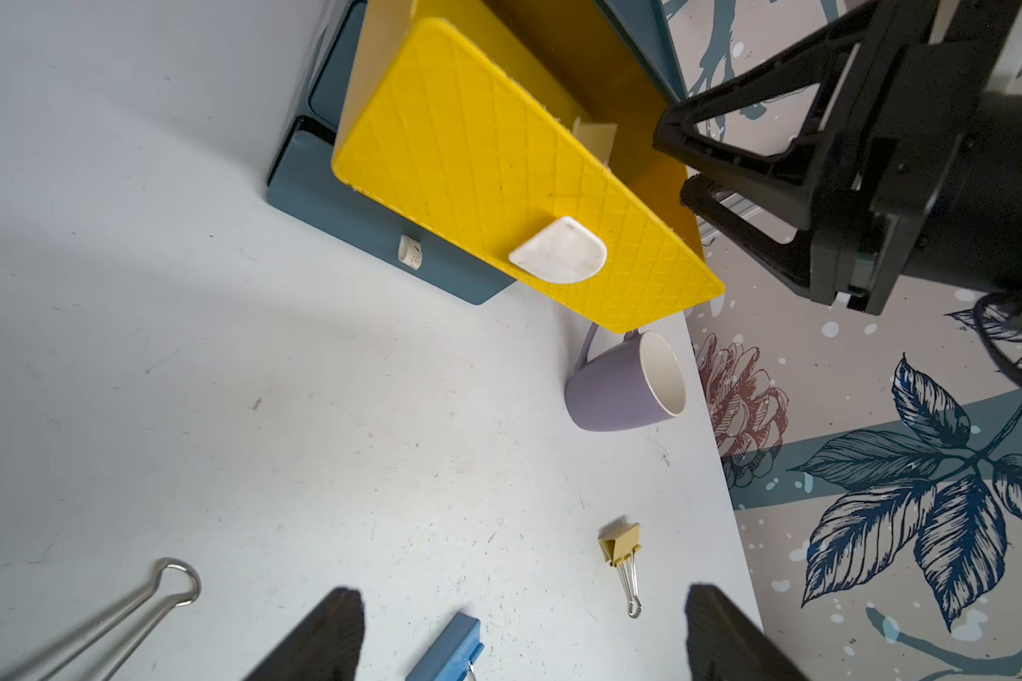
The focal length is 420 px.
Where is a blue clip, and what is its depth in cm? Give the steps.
Location: (439, 673)
Opposite edges: (427, 652), (465, 676)
Size in the image = √((465 − 427)² + (676 − 652)²) = 45 px
Real size ≈ 3.0 cm
Depth = focal length × real size / size in the image = 420 × 3.0 / 45 = 28.0 cm
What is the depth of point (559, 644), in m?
0.35
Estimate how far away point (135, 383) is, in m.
0.21
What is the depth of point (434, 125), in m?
0.14
